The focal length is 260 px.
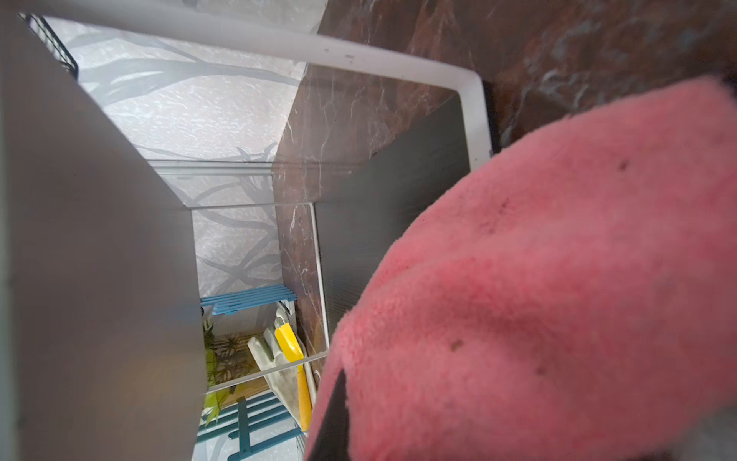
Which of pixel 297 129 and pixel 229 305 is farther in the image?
pixel 229 305

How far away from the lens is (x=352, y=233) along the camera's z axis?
0.916 ft

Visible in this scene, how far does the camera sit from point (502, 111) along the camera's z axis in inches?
4.91

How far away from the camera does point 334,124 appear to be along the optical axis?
1.027 feet

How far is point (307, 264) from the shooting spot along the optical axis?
19.19 inches

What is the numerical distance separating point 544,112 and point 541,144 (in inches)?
1.55

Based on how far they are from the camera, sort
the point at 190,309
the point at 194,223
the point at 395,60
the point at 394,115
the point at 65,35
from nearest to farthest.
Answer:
the point at 395,60, the point at 394,115, the point at 190,309, the point at 65,35, the point at 194,223

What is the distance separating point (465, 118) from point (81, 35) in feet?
1.64

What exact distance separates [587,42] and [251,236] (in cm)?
82.2

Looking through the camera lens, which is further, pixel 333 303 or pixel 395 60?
pixel 333 303

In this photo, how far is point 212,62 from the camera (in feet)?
1.34

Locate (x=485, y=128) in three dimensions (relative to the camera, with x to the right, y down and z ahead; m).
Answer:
(0.059, -0.046, 0.123)

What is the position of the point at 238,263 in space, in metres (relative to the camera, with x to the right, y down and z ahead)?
(-0.367, 0.088, 0.774)

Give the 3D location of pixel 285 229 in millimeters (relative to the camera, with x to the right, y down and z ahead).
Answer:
(-189, -4, 648)

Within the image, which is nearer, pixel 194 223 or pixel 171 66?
pixel 171 66

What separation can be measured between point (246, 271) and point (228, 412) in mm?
343

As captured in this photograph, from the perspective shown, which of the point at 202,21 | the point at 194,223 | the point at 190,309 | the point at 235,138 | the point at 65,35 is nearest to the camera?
the point at 202,21

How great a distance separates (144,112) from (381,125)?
53.3 centimetres

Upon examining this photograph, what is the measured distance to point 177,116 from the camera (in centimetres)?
52.7

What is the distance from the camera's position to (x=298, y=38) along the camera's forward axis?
0.09 metres

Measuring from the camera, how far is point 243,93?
1.599 ft

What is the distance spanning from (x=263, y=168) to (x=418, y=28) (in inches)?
28.49

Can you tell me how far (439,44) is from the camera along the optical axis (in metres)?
0.16
